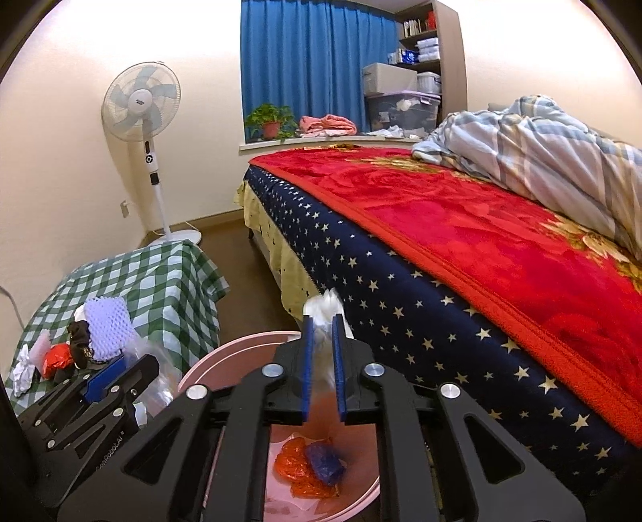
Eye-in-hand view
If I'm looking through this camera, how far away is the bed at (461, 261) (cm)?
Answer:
Maybe 18.3 centimetres.
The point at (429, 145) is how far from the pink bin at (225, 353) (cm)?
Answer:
About 89.7 centimetres apart.
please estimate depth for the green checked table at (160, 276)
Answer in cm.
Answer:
Somewhere near 40.1 centimetres.
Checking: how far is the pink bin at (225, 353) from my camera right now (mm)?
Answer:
Roughly 282 millimetres from the viewpoint.
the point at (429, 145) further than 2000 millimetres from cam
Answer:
no
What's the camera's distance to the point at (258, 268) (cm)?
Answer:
I'd estimate 108.9 centimetres.
